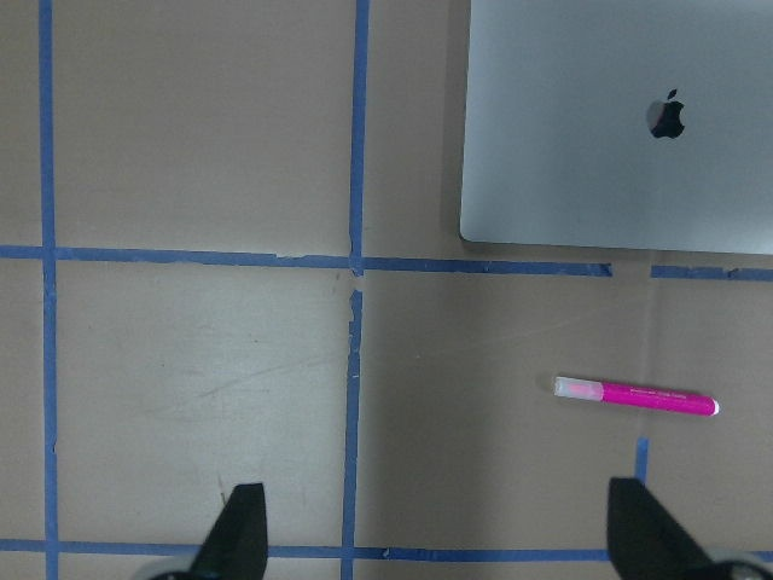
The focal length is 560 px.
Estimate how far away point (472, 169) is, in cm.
43.7
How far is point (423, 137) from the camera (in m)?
0.44
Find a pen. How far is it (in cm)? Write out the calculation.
Location: (634, 395)
Edges: (553, 384), (718, 407)
Span in the image = sqrt((718 - 553)**2 + (407 - 384)**2) = 167 px
Real span ~ 13.7 cm
Distance from the camera = focal length * real span / span in the image = 560 * 13.7 / 167 = 45.9 cm
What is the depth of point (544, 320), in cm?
45.5
